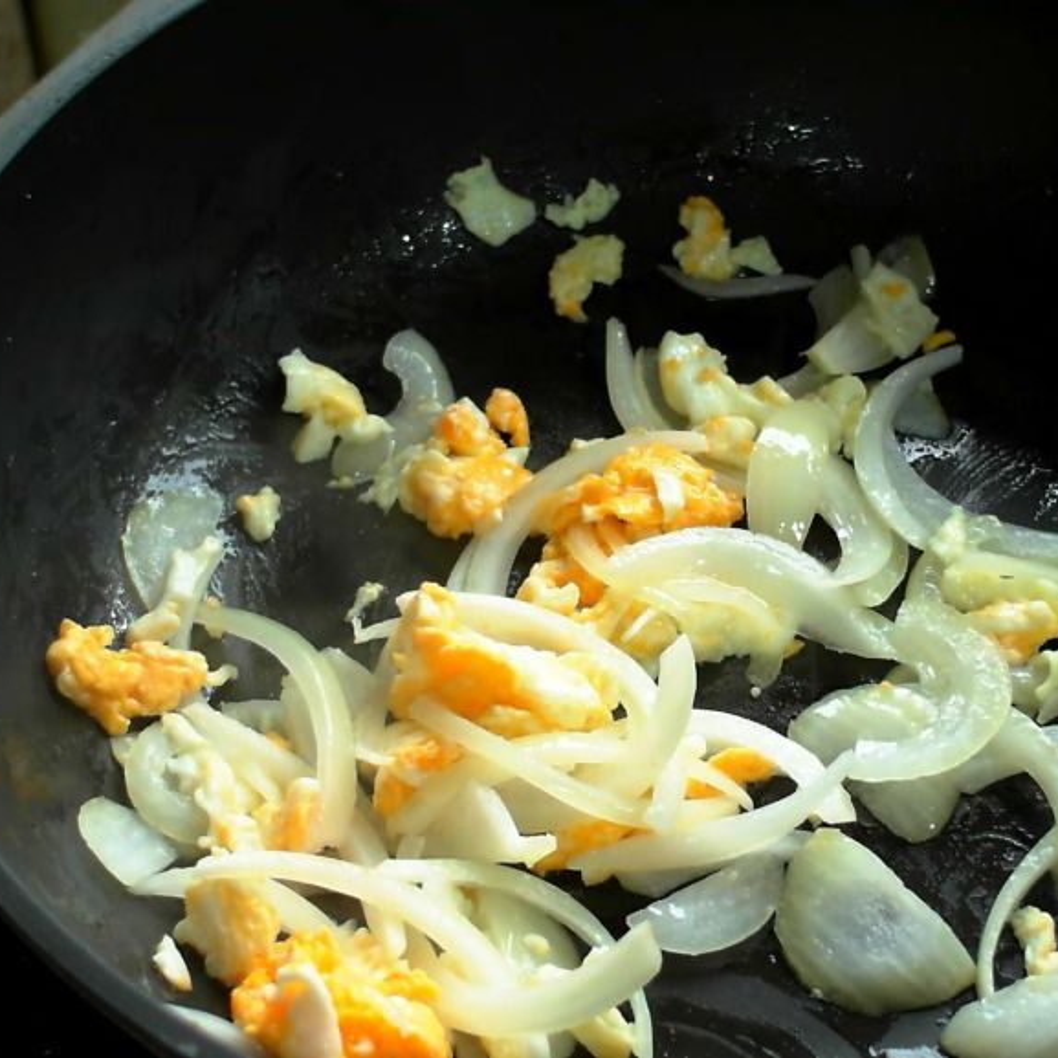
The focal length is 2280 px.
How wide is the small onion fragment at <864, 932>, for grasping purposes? The small onion fragment at <864, 932> measures 2.4 centimeters across.
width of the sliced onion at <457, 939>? A grasp on the sliced onion at <457, 939> requires a jaw opening of about 1.6 centimeters.
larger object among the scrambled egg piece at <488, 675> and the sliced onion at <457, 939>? Judging true size, the larger of the scrambled egg piece at <488, 675> and the sliced onion at <457, 939> is the sliced onion.
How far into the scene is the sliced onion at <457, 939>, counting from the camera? The estimated depth of the sliced onion at <457, 939> from the camera is 37.0 centimeters.
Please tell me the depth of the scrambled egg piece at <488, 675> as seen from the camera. From where the picture was taken, the scrambled egg piece at <488, 675> is about 39.1 centimeters away.
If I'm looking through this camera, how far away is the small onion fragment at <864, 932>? From the lens, the small onion fragment at <864, 932> is about 38.5 centimeters away.
